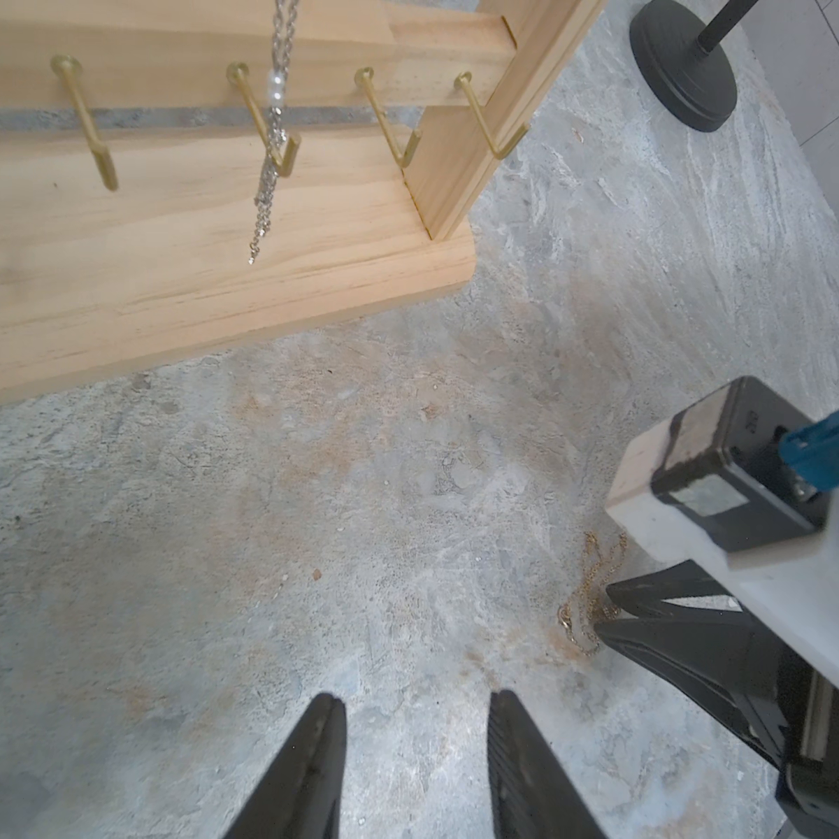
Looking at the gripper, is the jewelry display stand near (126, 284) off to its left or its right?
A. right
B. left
B

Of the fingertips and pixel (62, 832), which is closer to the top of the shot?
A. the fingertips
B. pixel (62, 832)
A

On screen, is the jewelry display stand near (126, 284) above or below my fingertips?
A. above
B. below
A

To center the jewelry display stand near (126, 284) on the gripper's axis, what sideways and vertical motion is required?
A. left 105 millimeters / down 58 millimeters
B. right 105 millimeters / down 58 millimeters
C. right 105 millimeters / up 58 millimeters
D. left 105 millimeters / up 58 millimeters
D

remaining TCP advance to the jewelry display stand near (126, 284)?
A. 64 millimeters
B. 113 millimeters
B

